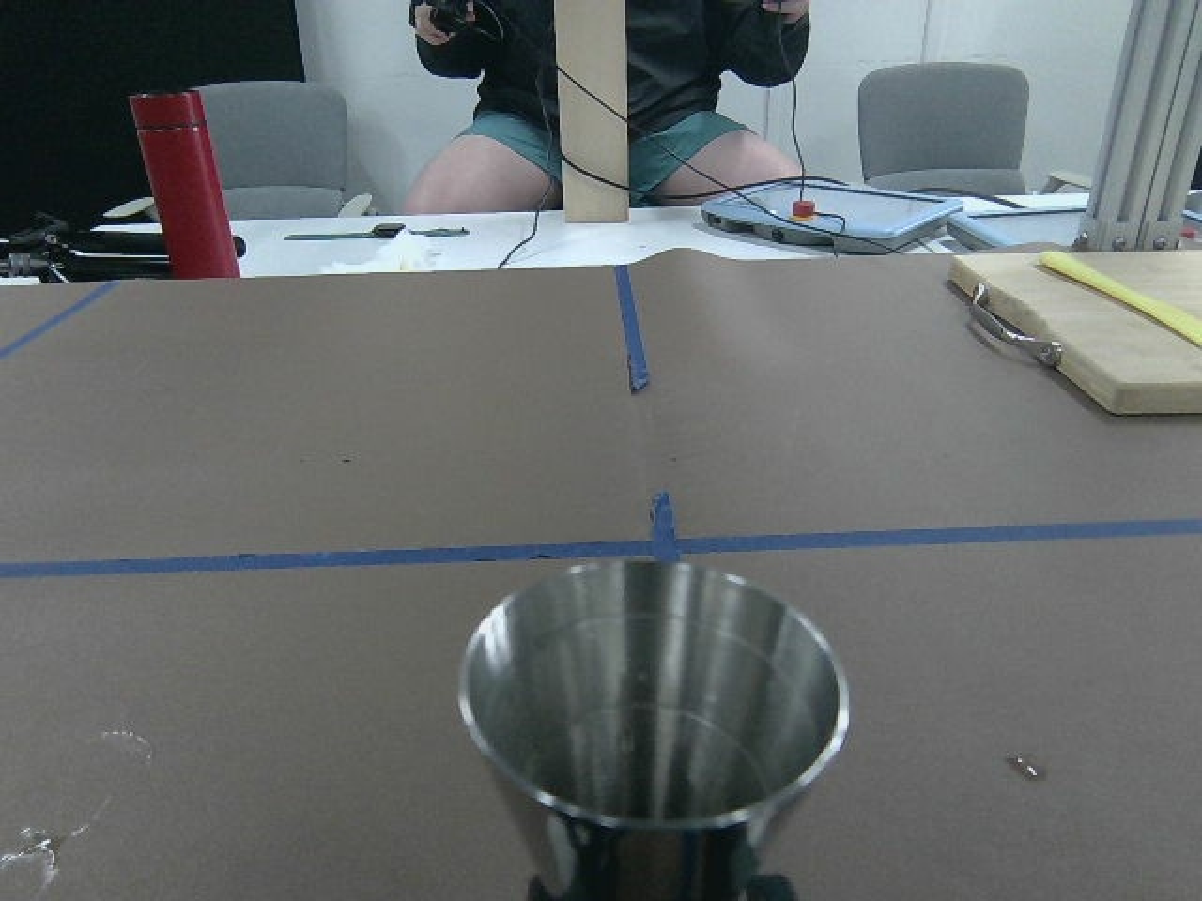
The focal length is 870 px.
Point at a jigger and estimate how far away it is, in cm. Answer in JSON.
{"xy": [654, 716], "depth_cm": 17.8}
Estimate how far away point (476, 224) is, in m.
1.299
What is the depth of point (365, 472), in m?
0.408
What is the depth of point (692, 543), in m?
0.348
